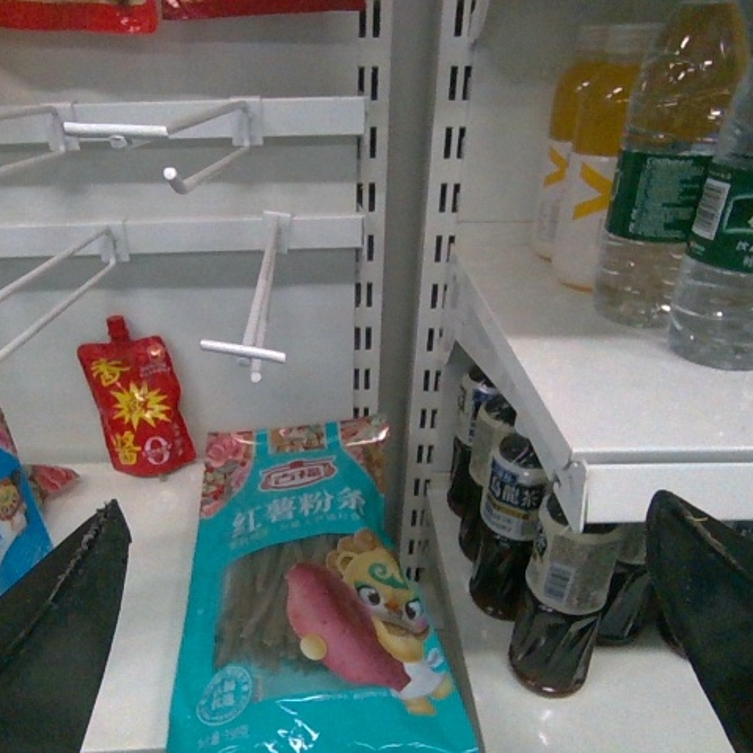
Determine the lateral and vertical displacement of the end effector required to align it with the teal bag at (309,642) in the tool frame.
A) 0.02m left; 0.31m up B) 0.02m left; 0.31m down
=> B
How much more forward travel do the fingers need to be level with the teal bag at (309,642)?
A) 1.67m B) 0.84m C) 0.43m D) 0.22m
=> D
